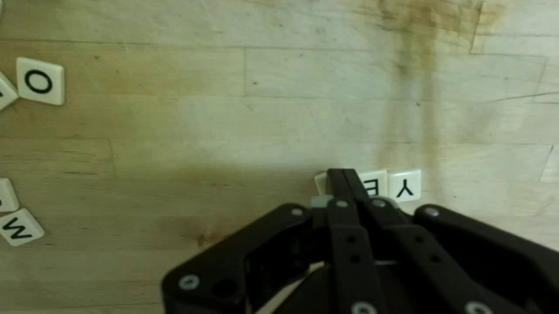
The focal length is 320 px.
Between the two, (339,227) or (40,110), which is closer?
(339,227)

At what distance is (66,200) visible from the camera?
0.18 meters

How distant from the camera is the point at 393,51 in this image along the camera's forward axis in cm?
15.4

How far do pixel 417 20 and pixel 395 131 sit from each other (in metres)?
0.06

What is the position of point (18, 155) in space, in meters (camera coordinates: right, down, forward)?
(-0.135, -0.002, 0.165)

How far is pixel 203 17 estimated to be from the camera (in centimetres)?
14.4

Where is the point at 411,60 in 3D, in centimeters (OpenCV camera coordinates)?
(6.3, -4.8, 15.7)

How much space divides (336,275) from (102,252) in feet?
0.54

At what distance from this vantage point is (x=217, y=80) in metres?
0.15

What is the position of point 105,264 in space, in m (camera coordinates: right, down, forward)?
(-0.106, 0.065, 0.194)

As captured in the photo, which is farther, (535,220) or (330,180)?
(535,220)

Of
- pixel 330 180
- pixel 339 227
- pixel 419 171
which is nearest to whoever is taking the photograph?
pixel 339 227

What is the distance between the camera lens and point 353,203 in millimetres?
128

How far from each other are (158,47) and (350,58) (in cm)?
9.0

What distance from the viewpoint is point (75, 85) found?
0.501 feet

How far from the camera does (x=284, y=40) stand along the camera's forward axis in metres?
0.15

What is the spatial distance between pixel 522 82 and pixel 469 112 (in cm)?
2.9

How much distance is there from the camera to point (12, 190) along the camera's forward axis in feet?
0.56

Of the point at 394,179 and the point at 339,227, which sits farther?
the point at 394,179

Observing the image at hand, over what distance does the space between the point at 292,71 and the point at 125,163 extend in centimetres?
10.0

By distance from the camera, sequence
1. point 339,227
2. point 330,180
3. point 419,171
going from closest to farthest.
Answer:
point 339,227
point 330,180
point 419,171

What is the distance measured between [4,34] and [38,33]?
15mm

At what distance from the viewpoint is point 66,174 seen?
0.558 ft
